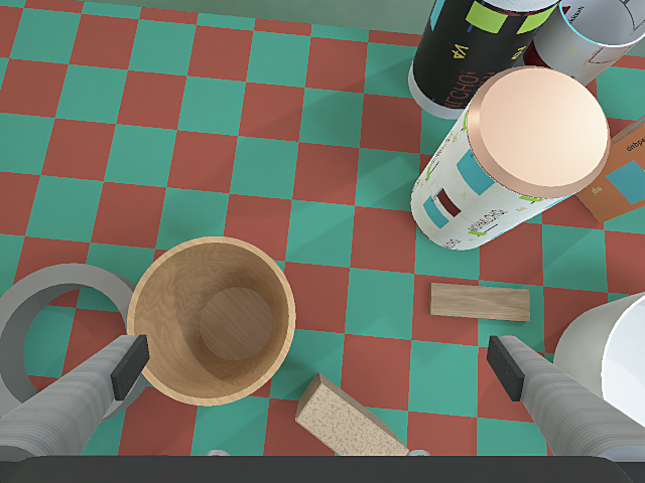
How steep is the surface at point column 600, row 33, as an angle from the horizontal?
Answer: 87°.
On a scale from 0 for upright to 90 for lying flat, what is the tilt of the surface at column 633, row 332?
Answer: 90°.
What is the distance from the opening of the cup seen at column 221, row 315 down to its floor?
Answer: 7.4 centimeters.
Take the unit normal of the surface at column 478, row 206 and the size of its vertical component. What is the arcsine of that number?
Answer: 0°.
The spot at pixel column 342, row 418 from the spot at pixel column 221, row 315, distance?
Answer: 11.8 centimeters.
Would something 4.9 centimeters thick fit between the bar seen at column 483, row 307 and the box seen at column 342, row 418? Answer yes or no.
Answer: Yes.
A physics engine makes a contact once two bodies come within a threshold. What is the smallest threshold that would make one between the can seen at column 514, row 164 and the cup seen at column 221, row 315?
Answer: 9.9 centimeters.
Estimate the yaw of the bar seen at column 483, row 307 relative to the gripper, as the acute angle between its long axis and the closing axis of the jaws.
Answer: 4°.
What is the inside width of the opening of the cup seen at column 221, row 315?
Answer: 7.7 centimeters.
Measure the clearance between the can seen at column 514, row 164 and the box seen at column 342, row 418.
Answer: 11.7 centimeters.
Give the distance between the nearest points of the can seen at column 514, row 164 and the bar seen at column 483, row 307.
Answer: 2.4 centimeters.
